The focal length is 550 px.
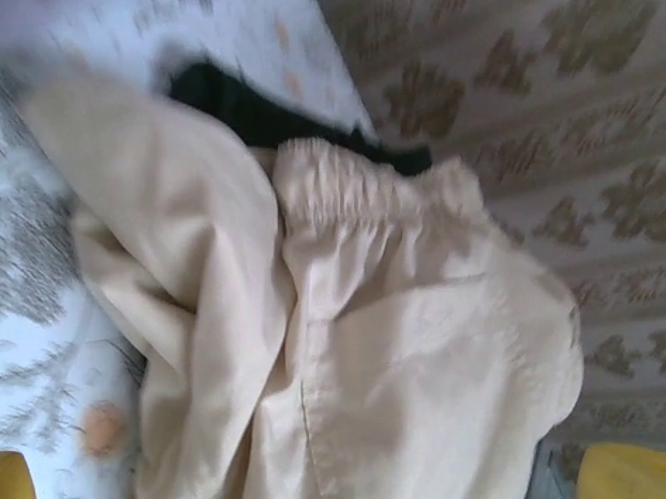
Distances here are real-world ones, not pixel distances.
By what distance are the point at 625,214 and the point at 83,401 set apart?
16.01 inches

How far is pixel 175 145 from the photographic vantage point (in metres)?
0.195

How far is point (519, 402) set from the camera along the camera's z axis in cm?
29.0

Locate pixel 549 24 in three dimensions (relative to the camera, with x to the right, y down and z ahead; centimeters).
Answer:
(15.3, -15.9, 40.5)

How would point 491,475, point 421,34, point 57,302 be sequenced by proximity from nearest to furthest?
1. point 57,302
2. point 491,475
3. point 421,34

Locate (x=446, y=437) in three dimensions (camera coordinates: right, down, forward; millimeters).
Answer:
(49, 82, 238)

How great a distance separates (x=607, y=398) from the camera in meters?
0.521

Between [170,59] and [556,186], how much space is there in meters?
0.316

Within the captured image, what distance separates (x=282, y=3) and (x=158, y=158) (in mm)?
235

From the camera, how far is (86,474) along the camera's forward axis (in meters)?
0.202

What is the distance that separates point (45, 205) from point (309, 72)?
8.89 inches

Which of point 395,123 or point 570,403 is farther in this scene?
point 395,123

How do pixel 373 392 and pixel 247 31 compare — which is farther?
pixel 247 31

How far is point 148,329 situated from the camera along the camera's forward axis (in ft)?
0.646

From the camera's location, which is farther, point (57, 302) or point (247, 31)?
point (247, 31)

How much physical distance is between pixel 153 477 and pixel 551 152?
0.376 metres

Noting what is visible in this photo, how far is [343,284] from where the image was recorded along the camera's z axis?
0.235 metres

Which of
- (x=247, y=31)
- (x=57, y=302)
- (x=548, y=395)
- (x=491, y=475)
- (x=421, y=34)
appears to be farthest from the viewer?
(x=421, y=34)

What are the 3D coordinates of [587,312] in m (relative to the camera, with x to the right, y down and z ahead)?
(0.221, 0.055, 0.490)

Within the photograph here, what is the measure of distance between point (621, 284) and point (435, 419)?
30.6 cm

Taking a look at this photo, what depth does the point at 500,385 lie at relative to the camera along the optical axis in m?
0.285

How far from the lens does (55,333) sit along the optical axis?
205 millimetres

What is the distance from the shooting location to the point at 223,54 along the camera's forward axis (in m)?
0.320
